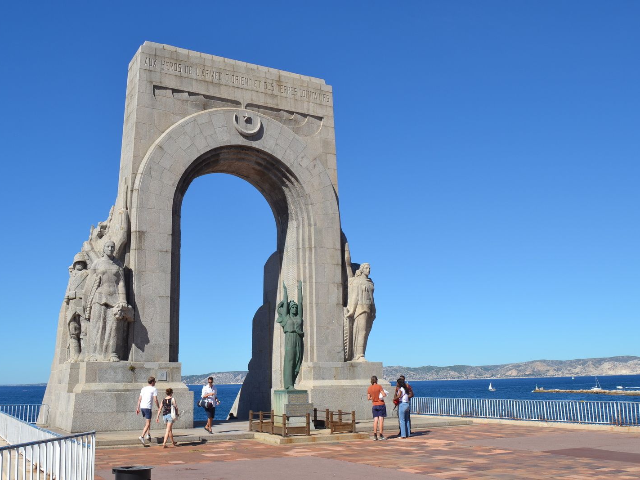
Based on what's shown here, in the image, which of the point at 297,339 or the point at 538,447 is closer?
the point at 538,447

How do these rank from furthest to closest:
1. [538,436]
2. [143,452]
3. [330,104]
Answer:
[330,104] → [538,436] → [143,452]

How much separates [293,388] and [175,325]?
4.87m

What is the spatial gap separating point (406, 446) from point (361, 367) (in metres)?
6.57

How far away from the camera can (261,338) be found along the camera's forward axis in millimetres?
23207

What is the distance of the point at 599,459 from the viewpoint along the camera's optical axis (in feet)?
38.8

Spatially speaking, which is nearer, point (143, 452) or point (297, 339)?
point (143, 452)

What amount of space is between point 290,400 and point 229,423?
5378 mm

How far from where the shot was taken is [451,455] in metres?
12.7

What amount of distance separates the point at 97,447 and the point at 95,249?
6.78 metres

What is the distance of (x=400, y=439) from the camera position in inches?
615

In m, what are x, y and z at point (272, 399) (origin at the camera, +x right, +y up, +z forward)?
(-1.27, -4.25, 17.48)

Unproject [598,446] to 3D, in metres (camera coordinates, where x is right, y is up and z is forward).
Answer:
(5.76, -4.28, 13.70)

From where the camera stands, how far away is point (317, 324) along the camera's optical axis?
67.7 ft

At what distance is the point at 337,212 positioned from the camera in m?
22.0

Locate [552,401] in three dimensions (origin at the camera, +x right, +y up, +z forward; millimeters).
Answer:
(6957, -4836, 19762)

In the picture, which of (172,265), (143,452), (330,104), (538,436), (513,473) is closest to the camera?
(513,473)

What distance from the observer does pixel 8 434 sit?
13.4 m

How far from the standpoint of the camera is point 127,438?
14.7 m

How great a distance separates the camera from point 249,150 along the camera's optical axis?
2089 cm

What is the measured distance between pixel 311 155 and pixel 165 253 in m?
6.18

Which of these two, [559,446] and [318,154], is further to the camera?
[318,154]

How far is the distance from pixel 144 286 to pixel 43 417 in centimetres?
503
